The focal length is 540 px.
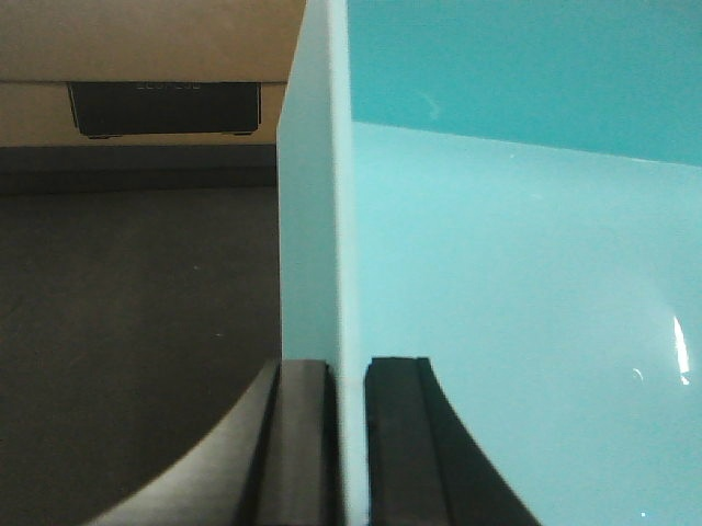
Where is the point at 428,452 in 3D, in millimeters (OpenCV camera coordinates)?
(13, 31, 79)

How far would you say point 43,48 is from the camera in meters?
0.701

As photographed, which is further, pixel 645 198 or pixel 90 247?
pixel 90 247

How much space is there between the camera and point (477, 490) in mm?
71

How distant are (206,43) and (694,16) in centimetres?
63.3

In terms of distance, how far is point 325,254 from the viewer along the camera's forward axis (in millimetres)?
126

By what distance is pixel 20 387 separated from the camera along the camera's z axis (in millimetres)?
576

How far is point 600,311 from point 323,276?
0.544ft

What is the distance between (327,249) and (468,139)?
151mm

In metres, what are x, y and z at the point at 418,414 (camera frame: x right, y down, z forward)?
(0.013, 0.028, 0.087)

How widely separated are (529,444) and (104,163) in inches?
30.17

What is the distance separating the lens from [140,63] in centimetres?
74.0

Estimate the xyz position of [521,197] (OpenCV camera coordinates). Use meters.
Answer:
(0.084, -0.019, 0.248)

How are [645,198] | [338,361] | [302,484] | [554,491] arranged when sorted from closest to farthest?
[302,484]
[338,361]
[554,491]
[645,198]

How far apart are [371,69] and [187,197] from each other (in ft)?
2.247

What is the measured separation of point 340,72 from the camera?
119mm

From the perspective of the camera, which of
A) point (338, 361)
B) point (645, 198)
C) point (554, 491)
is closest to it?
point (338, 361)

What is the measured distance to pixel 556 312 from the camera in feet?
0.765

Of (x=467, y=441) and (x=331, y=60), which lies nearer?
(x=467, y=441)

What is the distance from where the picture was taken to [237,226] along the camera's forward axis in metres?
0.791

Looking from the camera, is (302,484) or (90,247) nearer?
(302,484)

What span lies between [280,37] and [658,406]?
2.161 ft

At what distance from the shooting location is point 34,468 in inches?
19.92
